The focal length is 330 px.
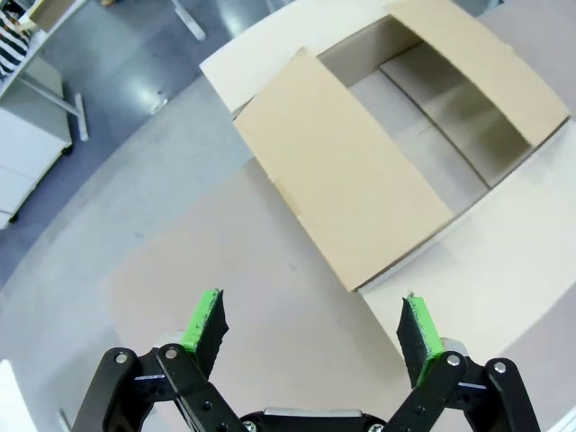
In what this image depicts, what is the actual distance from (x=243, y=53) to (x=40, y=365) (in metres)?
2.301

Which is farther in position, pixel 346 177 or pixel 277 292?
pixel 277 292

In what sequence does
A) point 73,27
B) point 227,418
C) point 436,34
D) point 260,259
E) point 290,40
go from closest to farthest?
point 227,418 → point 436,34 → point 290,40 → point 260,259 → point 73,27

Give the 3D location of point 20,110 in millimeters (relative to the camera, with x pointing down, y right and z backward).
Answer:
(-652, -1581, -1369)

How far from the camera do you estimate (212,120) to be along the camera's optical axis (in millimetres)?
1596

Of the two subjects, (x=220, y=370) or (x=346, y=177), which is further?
(x=220, y=370)

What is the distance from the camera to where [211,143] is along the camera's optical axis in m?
1.564

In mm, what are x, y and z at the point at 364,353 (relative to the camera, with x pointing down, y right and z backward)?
(168, 97, -385)

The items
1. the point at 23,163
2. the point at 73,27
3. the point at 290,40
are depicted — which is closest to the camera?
the point at 290,40

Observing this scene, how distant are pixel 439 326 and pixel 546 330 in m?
0.234

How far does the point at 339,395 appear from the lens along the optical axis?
0.380 m

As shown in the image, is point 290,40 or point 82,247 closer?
point 290,40

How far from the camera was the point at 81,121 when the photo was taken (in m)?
1.857

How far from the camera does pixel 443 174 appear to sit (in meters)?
0.401

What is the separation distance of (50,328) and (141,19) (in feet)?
7.508

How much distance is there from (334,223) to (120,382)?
0.836 feet

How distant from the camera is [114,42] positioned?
2.009 m

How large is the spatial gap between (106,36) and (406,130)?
2702 mm

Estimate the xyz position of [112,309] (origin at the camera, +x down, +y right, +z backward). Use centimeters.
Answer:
(15.2, -30.4, -49.2)

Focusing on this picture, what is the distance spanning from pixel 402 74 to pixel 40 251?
2.315 meters

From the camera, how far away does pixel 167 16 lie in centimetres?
190.3

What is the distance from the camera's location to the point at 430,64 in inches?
17.02

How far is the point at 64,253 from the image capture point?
1.679 meters
